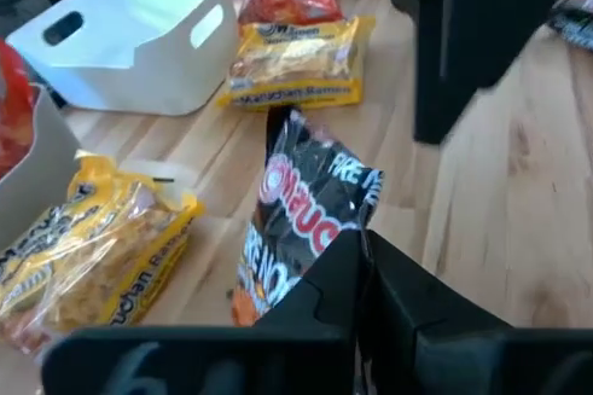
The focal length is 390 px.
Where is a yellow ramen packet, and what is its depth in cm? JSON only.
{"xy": [296, 67], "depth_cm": 33.3}
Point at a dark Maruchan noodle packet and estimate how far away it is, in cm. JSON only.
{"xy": [302, 197], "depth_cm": 13.9}
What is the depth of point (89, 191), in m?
0.269
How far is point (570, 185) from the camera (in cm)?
24.2
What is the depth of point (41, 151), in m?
0.285
